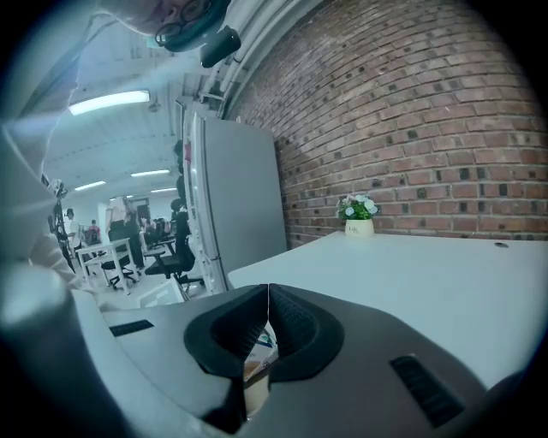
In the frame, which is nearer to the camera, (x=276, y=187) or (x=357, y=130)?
(x=357, y=130)

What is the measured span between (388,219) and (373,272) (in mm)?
354

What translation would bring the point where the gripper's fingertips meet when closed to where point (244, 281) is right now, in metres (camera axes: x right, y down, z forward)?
(-0.068, 0.106, 0.198)

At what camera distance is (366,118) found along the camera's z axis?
42.6 centimetres

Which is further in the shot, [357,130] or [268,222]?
[268,222]

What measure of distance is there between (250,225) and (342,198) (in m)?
0.536

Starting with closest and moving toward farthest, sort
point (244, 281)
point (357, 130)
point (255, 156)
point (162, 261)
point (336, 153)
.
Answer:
point (244, 281) → point (357, 130) → point (336, 153) → point (255, 156) → point (162, 261)

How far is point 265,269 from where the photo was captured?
0.354 metres

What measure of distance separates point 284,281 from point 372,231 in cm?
44.7

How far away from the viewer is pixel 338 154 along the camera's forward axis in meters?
0.585

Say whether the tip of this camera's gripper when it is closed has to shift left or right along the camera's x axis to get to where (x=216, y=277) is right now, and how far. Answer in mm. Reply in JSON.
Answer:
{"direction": "left", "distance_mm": 324}

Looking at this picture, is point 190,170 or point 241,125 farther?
point 190,170

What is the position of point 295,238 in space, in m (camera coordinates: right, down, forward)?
(0.160, 0.146, 0.939)

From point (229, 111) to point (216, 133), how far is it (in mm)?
1520

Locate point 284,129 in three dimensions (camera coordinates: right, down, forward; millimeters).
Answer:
(77, -657, 841)

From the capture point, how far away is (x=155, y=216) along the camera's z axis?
3.688 m

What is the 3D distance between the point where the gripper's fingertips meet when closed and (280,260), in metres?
0.311

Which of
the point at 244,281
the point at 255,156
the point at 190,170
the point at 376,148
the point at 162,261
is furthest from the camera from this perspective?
the point at 162,261

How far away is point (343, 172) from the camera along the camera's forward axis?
0.586m

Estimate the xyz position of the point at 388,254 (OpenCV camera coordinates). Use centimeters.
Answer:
(33.7, 10.7, 30.1)

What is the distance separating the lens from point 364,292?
0.195 meters

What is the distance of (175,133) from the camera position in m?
2.017

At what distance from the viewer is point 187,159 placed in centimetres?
75.8

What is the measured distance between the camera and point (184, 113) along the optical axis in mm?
1368

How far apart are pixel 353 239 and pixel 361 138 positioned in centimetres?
46.5

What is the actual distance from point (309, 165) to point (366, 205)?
0.435 meters

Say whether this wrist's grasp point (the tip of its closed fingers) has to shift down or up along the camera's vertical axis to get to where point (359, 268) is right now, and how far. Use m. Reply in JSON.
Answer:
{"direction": "down", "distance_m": 0.073}
